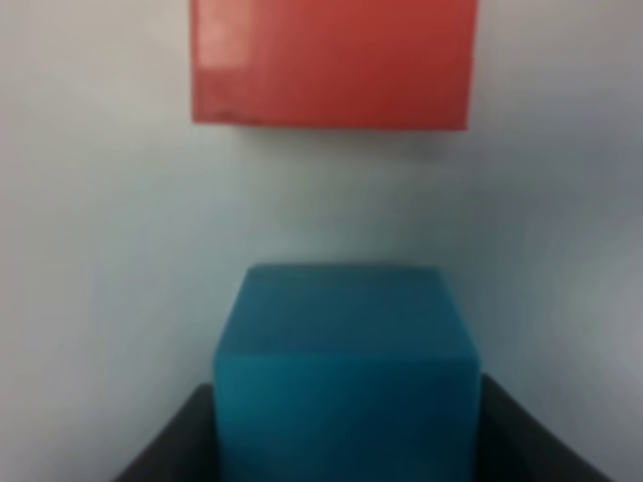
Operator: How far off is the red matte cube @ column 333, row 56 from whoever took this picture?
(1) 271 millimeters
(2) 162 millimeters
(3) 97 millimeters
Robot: (3)
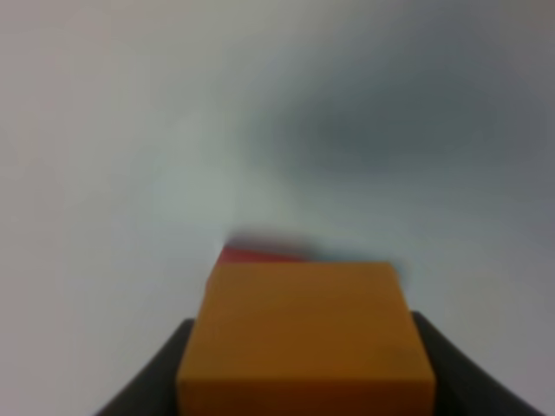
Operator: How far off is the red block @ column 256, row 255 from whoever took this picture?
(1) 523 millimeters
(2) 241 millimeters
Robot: (2)
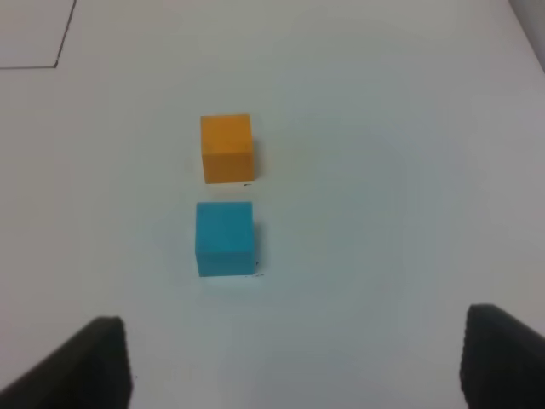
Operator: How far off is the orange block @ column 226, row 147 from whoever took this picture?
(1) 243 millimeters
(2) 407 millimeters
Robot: (2)
